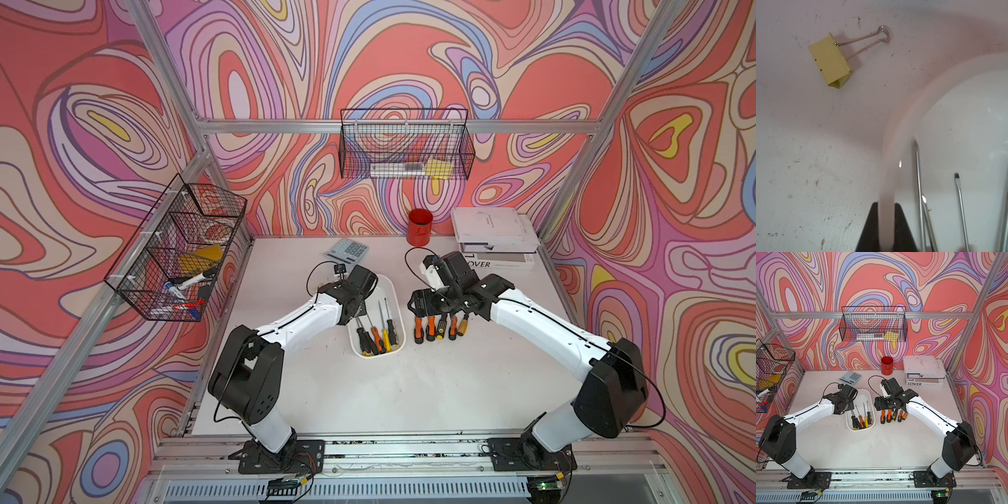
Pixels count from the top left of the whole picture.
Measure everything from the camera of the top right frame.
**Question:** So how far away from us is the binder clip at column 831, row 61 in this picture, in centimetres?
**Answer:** 18.2 centimetres

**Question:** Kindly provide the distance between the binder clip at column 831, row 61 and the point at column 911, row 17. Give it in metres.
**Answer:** 0.118 metres

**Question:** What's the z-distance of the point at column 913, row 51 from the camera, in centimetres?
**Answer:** 20.2 centimetres

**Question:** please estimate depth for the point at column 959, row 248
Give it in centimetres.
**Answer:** 15.6 centimetres

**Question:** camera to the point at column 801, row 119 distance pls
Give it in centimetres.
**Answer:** 20.2 centimetres

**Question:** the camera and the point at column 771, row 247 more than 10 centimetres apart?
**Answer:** yes

